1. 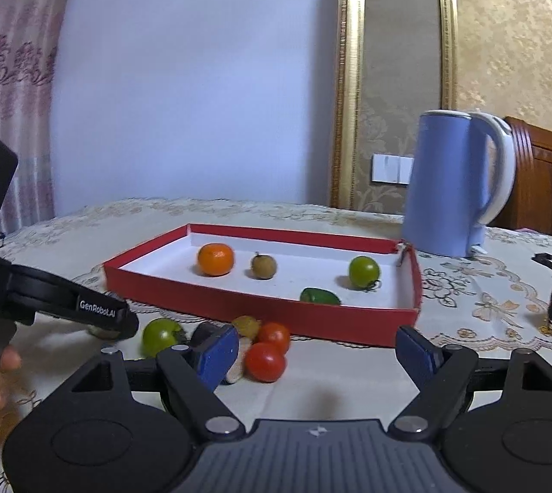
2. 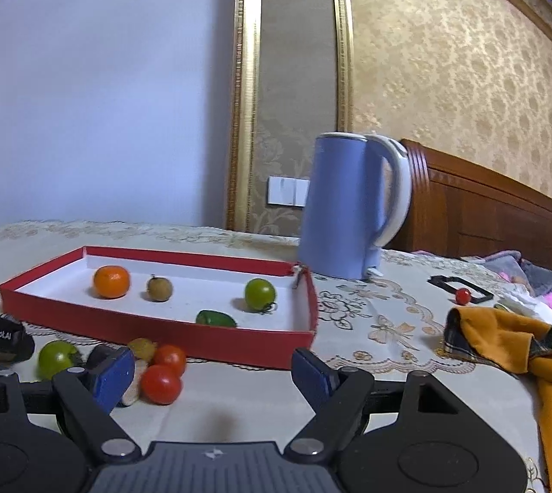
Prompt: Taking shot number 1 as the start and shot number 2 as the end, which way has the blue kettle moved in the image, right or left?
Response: Left

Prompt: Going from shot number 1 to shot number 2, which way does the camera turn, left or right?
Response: Right

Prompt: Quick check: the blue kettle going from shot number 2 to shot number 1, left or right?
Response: Right

